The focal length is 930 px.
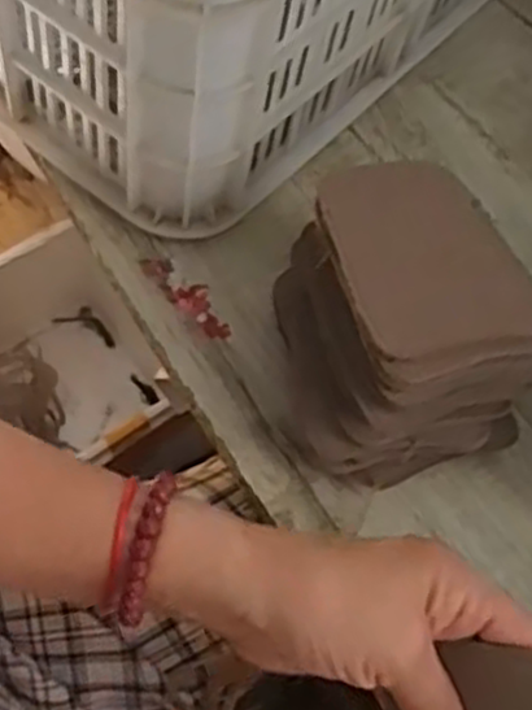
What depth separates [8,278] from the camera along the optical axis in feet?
3.282

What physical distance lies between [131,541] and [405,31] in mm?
403

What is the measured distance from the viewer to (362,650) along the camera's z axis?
34.2cm

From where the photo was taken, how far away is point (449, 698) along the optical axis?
14.47 inches

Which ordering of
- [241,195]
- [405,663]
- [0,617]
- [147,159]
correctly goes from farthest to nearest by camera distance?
[241,195] > [147,159] > [0,617] > [405,663]

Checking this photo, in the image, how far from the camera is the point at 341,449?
0.457m

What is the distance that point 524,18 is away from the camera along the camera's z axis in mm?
712

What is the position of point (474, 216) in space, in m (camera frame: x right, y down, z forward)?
(0.104, -0.071, 0.477)

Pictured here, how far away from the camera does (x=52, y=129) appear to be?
0.575 m

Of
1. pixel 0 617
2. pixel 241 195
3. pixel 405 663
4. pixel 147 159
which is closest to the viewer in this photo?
pixel 405 663

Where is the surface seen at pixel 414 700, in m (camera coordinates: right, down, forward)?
(0.053, 0.125, 0.361)

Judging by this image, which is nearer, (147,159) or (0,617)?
(0,617)

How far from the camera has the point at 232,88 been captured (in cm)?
45.5

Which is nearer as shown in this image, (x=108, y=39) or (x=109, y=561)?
(x=109, y=561)

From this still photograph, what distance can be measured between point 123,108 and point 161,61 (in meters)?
0.055

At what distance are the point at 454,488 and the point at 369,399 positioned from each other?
0.093 metres

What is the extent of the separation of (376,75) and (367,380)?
0.921 ft

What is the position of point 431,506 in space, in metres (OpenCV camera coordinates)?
(0.082, 0.075, 0.490)

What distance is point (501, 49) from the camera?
0.692 meters

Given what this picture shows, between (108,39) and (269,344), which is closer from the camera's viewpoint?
(108,39)

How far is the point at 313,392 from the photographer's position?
47.2 cm

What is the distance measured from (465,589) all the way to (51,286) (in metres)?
0.787

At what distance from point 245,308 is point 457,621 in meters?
0.238
